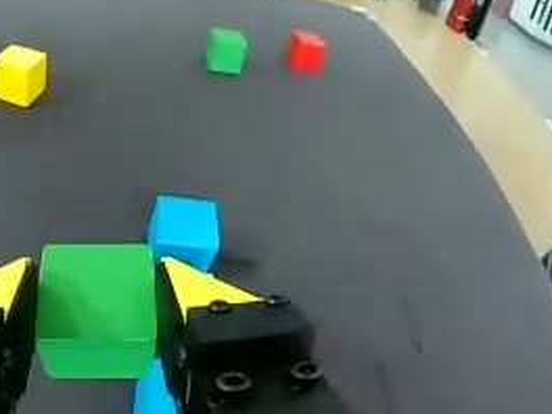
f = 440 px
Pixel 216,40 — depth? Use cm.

36.6 cm.

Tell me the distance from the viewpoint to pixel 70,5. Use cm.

39.1 cm.

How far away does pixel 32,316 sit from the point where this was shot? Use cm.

9.2 cm.

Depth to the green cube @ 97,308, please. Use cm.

9.7 cm.

